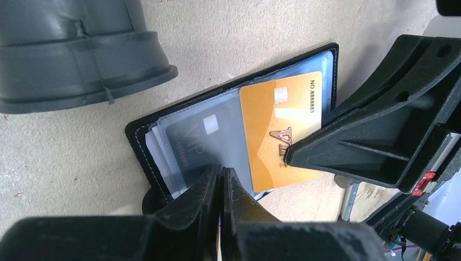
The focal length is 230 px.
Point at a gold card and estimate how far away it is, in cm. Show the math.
Position in the image: (280, 101)
Endpoints: (245, 137), (320, 127)
Size in the image = √((320 - 245)² + (137 - 127)²) = 76 px
Physical size ≈ 5.5 cm
Depth = focal length × physical size / size in the image = 230 × 5.5 / 76 = 16.6 cm
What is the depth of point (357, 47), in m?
0.195
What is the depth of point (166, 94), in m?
0.123
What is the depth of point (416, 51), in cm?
15.5
